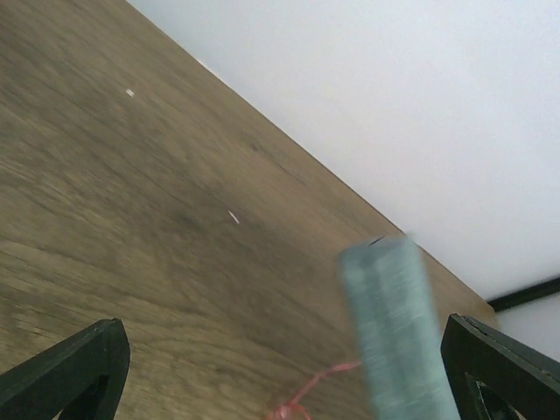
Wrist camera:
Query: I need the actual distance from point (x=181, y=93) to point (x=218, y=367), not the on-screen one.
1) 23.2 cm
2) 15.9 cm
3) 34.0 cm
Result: 3
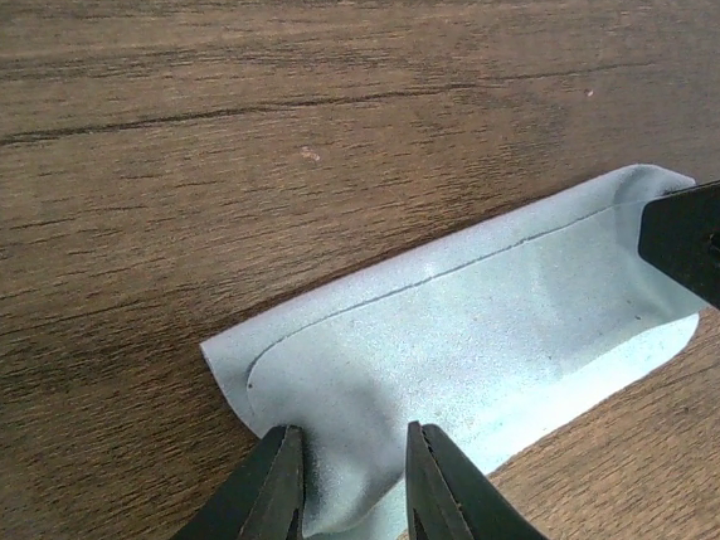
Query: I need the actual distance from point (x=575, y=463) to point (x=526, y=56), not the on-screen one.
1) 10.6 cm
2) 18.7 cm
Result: 1
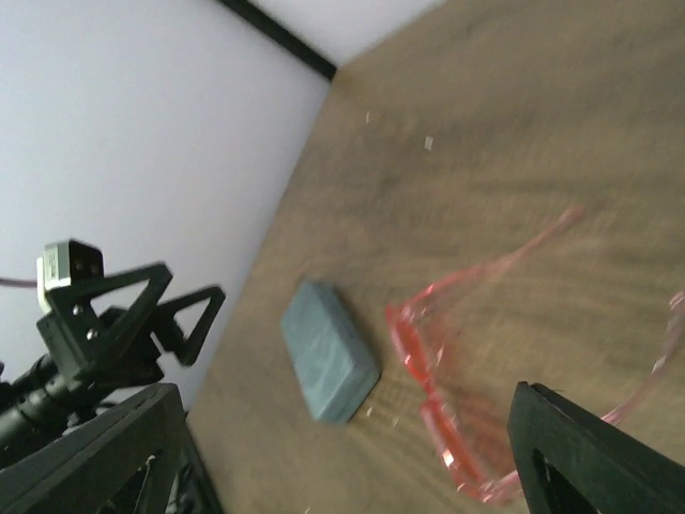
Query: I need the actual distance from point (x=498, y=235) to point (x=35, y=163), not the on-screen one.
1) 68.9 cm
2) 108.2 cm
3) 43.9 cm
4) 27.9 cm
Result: 1
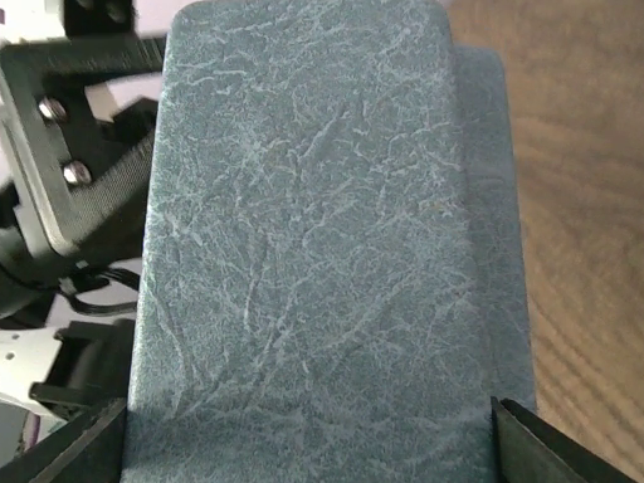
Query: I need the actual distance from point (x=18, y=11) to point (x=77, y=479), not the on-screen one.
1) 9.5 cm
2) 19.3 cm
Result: 2
